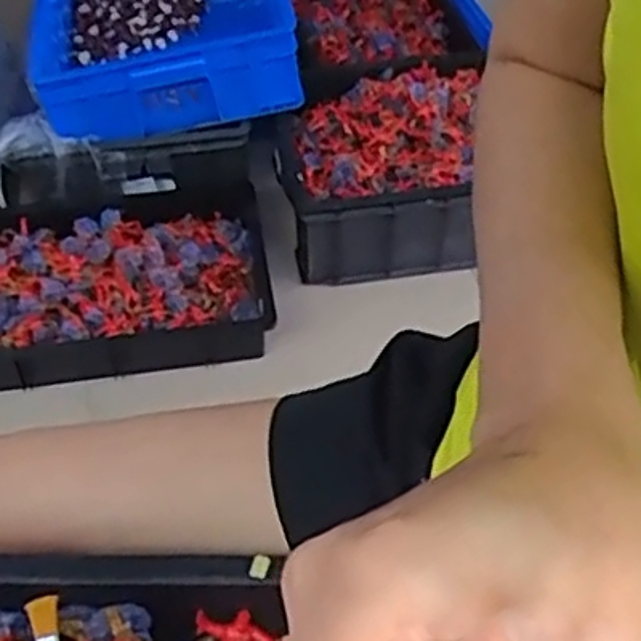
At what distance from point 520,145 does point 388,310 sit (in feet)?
3.56

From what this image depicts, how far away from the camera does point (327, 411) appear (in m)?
0.57

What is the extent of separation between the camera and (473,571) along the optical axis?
0.17 metres

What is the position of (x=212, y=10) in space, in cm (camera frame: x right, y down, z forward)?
(-20.0, -57.5, 167.5)

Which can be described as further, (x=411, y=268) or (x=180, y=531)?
(x=411, y=268)

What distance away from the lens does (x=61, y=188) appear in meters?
1.48

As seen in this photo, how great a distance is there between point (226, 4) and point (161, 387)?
770 millimetres

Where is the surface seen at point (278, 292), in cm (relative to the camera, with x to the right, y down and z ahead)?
(-6.5, -4.3, 140.8)

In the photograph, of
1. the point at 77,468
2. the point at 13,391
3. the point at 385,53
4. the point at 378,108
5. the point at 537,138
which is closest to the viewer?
the point at 537,138

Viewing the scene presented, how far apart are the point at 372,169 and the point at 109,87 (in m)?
0.42

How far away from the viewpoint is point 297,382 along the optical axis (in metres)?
1.39

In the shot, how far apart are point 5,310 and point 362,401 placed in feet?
2.94

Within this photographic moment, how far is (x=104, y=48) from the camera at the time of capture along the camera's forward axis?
5.533 ft

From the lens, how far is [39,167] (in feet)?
4.76

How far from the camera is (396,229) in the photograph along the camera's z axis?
139.3 cm

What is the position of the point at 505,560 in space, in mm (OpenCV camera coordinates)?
(35, 45, 177)

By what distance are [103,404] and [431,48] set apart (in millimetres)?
957

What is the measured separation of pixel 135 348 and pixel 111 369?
51 mm

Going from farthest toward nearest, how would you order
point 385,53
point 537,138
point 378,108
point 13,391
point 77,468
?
point 385,53 → point 378,108 → point 13,391 → point 77,468 → point 537,138

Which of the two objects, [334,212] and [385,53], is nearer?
[334,212]

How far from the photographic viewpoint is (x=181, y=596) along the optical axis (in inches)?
19.92

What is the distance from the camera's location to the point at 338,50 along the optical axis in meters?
1.77

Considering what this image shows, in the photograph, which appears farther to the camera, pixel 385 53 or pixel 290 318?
pixel 385 53
